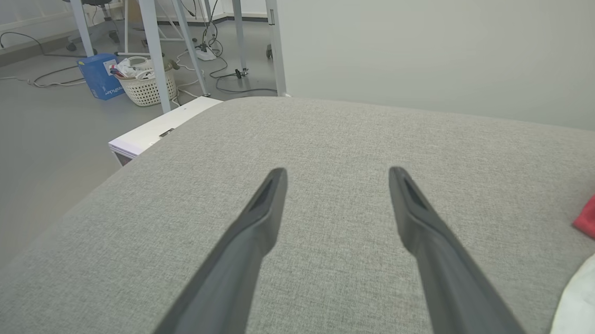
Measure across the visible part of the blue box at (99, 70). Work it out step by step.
True size ≈ 21.0 cm
Opposite edges: (95, 55), (108, 98)
Size in pixels = √((108 − 95)² + (98 − 55)²) = 45 px
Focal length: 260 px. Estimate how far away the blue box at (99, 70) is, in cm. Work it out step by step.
Distance = focal length × true size ÷ size in pixels = 260 × 21.0 ÷ 45 = 121.3 cm
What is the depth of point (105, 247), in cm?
20.7
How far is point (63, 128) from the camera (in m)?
1.089
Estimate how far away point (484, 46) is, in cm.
51.1
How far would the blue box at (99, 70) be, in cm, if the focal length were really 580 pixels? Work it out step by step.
Distance = focal length × true size ÷ size in pixels = 580 × 21.0 ÷ 45 = 270.7 cm
